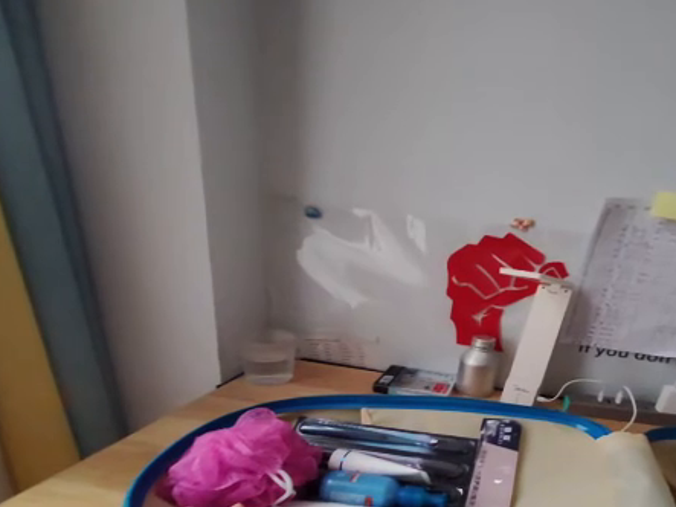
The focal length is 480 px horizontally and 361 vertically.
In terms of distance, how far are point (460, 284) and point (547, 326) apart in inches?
6.70

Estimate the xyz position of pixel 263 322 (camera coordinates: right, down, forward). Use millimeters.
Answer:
(-128, 162, 889)

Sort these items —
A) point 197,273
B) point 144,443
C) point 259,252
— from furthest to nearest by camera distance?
point 259,252, point 197,273, point 144,443

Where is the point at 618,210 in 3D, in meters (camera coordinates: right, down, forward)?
(0.392, -0.087, 0.643)

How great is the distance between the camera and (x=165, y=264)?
77.5cm

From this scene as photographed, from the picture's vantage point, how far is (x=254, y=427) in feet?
1.44

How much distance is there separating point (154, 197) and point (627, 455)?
71.5 cm

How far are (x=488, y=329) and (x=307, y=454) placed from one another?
0.45 metres

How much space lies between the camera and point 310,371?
906 millimetres

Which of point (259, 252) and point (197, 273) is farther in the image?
point (259, 252)

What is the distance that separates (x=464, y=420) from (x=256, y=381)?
0.44m

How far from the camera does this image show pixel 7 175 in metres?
0.68

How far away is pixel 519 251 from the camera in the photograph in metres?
0.73

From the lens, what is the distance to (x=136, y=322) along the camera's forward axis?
31.93 inches

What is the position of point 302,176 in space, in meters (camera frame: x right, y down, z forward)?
(-0.053, -0.174, 0.951)

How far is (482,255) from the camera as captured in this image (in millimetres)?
754

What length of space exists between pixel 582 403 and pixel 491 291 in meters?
0.29

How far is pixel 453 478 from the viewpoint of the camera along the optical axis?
43.0 cm

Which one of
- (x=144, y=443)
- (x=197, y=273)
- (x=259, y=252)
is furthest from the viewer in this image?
(x=259, y=252)

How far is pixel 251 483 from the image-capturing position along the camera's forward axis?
39.2 cm

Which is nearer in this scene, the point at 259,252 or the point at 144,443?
the point at 144,443

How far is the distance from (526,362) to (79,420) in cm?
69.6
